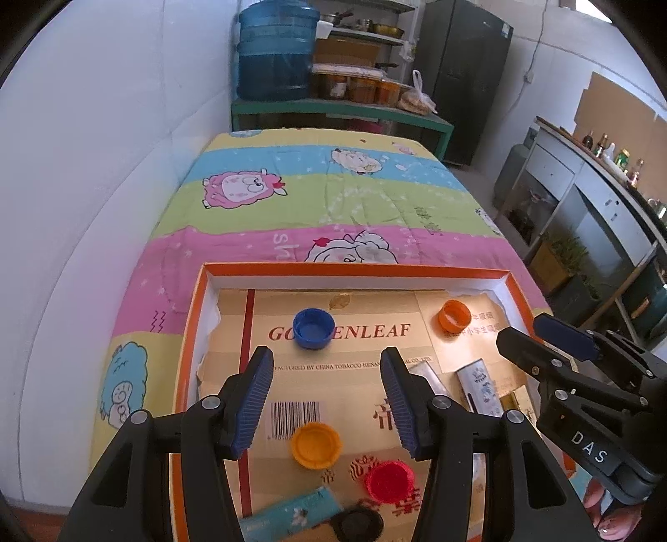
1. In a copy of this image mirrored left-to-right, is the orange cap at column 455, row 317 to the left or right of the yellow cap at column 316, row 443?
Left.
2. To get the orange cap at column 455, row 317 centred in the shot as soon as possible, should the camera turn right or left?
Right.
3. Making a collage where they overlap and the real depth order is kept, which of the orange cap at column 455, row 317 or the yellow cap at column 316, row 443 goes behind?
The orange cap.
